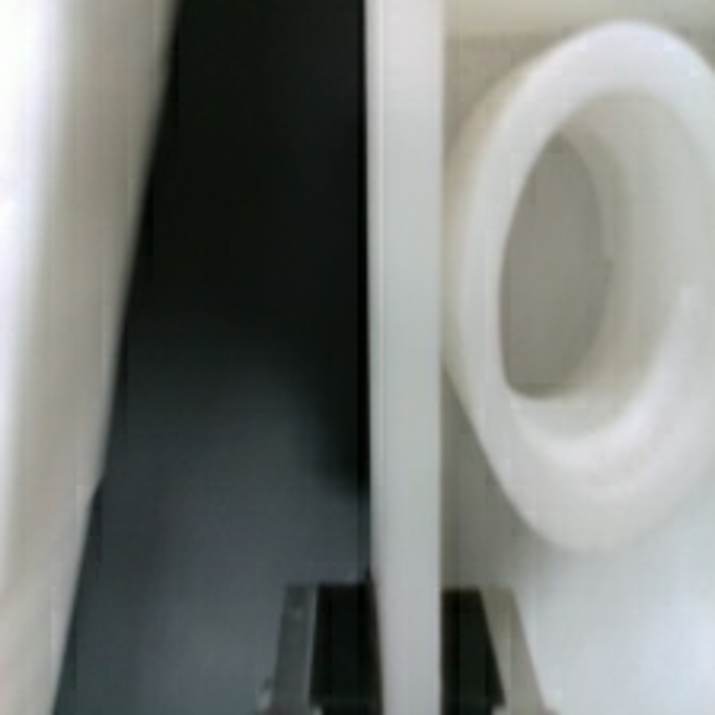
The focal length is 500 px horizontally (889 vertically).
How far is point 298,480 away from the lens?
4.33 inches

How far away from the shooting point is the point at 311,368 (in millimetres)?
107

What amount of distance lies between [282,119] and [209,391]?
3.6cm

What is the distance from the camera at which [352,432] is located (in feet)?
0.358

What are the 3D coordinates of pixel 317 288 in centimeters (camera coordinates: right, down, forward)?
(-0.9, -0.7, 10.6)

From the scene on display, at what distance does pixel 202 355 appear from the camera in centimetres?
10.7

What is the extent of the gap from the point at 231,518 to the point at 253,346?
0.022 metres

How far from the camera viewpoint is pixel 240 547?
0.112 metres

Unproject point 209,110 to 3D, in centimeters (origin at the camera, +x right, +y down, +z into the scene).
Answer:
(-3.1, -2.7, 10.2)

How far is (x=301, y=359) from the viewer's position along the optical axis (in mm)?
107

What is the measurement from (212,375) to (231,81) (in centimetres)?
3.4

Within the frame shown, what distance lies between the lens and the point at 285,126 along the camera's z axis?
0.335ft

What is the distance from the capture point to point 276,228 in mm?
104

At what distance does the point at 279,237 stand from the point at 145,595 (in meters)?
0.055

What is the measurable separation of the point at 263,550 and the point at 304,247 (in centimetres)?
3.9

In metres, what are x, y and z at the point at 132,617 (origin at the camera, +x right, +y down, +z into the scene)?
(-0.052, 0.034, 0.114)

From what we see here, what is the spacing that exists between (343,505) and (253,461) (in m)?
0.020

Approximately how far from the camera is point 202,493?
0.363ft
